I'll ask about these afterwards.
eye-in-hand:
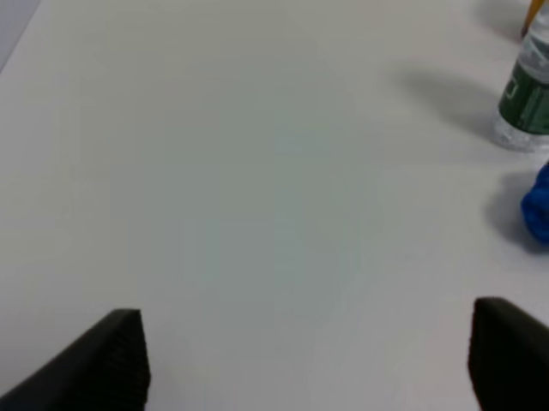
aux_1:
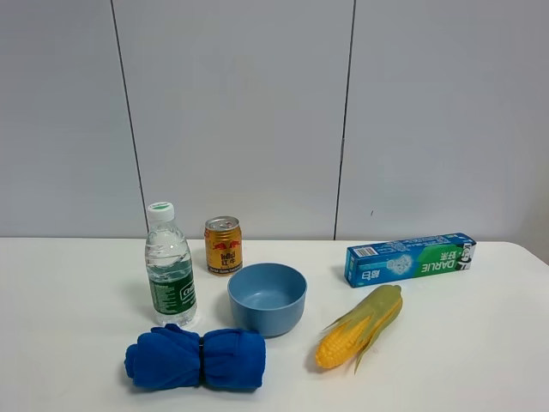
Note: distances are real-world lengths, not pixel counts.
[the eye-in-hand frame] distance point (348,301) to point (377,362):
5 centimetres
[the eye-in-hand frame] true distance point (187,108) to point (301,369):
28 centimetres
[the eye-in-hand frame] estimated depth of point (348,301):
37 centimetres
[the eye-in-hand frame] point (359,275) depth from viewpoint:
39 centimetres
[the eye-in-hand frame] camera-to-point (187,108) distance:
50 centimetres
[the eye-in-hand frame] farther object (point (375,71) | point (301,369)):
Point (375,71)
